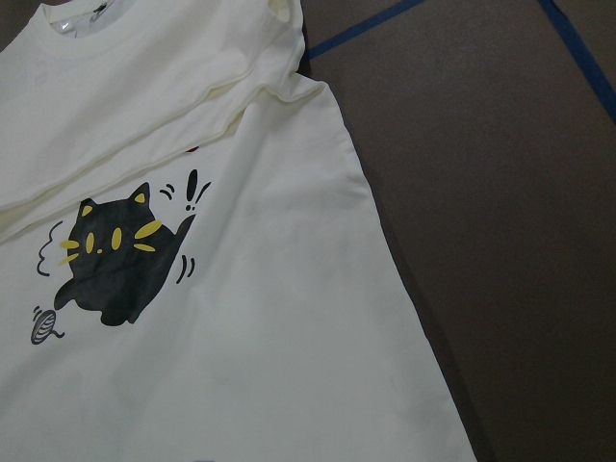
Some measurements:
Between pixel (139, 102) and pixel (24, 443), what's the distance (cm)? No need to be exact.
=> 31 cm
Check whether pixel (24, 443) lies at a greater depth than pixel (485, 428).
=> yes
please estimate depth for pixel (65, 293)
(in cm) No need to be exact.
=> 39 cm
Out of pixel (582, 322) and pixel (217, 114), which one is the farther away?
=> pixel (217, 114)
